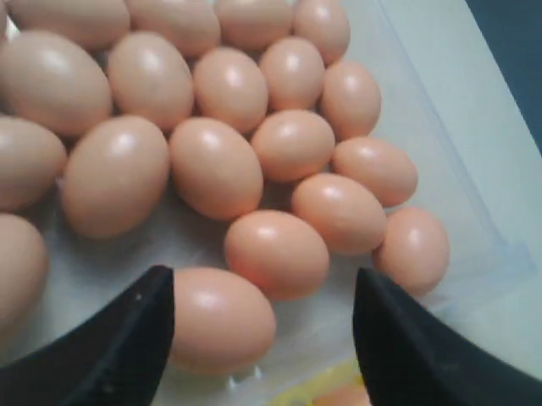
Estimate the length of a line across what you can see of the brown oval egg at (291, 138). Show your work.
Real span ≈ 4.1 cm
Opposite edges: (281, 112), (307, 175)
Apparent span = sqrt((307 - 281)^2 + (175 - 112)^2) = 68 px
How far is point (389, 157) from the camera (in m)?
0.26
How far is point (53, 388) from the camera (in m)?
0.06
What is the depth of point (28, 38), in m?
0.19
